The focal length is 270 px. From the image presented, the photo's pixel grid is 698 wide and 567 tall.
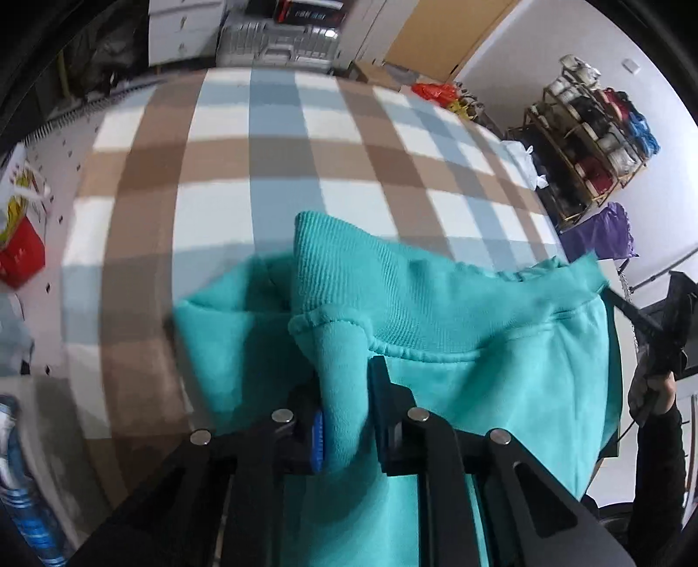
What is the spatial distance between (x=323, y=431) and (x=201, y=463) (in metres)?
0.043

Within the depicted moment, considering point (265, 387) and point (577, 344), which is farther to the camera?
point (577, 344)

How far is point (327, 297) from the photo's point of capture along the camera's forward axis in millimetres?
110

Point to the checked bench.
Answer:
(271, 175)

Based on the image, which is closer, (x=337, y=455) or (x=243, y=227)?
(x=337, y=455)

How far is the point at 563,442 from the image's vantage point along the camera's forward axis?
0.524ft

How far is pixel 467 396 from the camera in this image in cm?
14.4

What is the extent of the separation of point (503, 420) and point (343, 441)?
0.362 ft

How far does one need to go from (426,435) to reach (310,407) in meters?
0.039

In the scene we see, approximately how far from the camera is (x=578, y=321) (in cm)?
20.7

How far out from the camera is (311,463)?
0.210 feet

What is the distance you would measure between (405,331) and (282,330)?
6.4cm

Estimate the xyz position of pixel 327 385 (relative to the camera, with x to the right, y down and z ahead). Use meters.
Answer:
(-0.009, 0.031, 0.091)

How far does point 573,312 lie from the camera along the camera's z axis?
20.7 centimetres

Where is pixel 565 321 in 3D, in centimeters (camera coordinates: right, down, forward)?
(21.1, 2.5, 20.7)

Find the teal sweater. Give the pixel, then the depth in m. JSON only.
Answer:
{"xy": [480, 349], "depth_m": 0.160}

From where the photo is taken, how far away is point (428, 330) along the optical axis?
149mm

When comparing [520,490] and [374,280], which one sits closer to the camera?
[520,490]

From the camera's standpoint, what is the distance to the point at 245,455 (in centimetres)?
5.7
